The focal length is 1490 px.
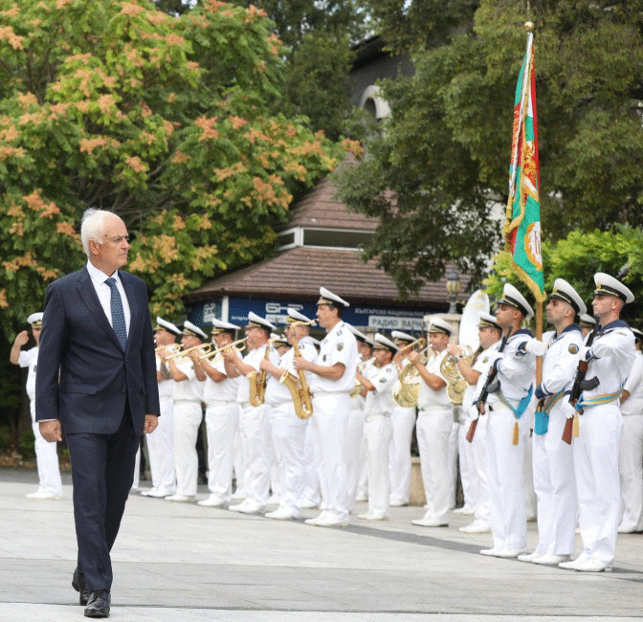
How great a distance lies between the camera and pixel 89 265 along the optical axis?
808 centimetres

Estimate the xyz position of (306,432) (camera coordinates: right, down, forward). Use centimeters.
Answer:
(-19, 155, 1903)

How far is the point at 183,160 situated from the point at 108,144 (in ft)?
5.76

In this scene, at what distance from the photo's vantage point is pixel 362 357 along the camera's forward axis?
19984 mm

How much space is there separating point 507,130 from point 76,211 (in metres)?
10.3

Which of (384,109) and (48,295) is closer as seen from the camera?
(48,295)

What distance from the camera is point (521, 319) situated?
41.5ft

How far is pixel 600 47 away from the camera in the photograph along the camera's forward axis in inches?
791

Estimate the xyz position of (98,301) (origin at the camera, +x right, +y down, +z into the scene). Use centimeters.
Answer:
(-119, -5, 790)

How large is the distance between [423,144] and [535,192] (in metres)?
8.53

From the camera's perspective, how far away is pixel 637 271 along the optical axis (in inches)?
610

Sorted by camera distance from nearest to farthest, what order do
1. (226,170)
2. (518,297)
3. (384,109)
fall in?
(518,297), (226,170), (384,109)

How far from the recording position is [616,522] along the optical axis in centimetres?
1155

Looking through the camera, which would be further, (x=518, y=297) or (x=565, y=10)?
(x=565, y=10)

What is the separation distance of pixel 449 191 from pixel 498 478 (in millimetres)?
12336

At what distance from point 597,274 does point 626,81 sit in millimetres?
9514

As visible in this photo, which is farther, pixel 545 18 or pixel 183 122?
pixel 183 122

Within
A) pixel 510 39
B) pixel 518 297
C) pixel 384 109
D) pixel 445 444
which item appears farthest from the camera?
pixel 384 109

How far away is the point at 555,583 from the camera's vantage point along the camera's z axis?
10.2m

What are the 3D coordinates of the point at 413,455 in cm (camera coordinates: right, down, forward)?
(140, 218, 2250)

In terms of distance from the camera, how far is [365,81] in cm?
4234

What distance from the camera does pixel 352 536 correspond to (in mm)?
13820

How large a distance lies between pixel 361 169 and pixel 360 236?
5471 millimetres
